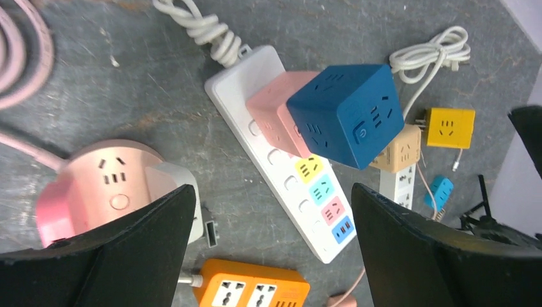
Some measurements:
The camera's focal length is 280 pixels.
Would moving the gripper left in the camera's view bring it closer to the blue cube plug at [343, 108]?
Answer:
No.
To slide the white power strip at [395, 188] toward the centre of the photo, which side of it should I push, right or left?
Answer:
Right.
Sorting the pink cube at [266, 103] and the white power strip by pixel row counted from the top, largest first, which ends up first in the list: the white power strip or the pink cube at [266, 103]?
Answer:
The white power strip.
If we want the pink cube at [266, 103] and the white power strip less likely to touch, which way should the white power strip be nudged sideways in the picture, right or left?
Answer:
Right.
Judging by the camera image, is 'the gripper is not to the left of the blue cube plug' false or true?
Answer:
False.
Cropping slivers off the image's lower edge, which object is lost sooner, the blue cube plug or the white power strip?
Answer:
The white power strip.
